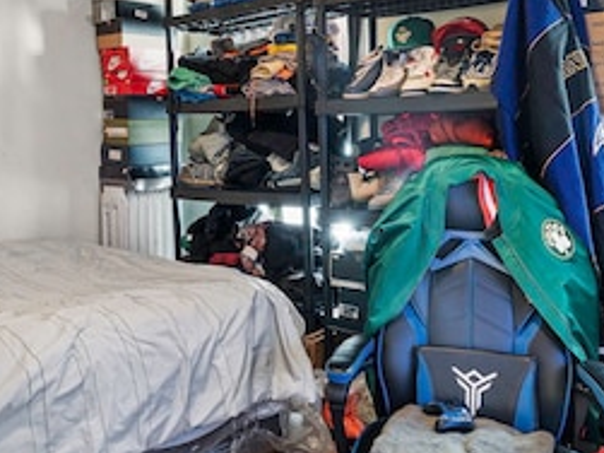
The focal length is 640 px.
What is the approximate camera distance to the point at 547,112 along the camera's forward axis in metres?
1.84

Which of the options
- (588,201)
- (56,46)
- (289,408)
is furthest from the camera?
(56,46)

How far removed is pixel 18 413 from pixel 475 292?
1.17 meters

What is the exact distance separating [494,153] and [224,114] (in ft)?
4.97

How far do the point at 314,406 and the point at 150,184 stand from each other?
5.39 ft

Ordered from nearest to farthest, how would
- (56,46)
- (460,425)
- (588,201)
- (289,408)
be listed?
(460,425), (588,201), (289,408), (56,46)

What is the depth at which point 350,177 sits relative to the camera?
2578 mm

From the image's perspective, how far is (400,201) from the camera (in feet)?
6.20

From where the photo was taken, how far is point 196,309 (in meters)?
1.91

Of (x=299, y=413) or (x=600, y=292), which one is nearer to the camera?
(x=600, y=292)

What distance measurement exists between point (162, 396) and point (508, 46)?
142 cm

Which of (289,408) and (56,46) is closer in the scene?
(289,408)

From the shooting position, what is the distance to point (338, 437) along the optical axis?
5.19ft

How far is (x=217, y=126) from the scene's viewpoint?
122 inches

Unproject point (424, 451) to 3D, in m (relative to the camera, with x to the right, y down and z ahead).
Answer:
(0.25, 0.47, 1.47)

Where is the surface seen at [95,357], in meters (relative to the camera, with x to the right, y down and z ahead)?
(-0.53, 0.32, 1.64)

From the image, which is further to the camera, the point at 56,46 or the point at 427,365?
the point at 56,46

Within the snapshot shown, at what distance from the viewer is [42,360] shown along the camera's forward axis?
60.5 inches

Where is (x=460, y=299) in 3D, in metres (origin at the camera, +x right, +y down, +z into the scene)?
(0.41, 0.18, 1.78)

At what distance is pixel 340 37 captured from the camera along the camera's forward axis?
9.68ft

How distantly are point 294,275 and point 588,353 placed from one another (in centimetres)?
139

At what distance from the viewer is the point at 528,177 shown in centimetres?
186

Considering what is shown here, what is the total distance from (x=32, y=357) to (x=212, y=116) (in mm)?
2077
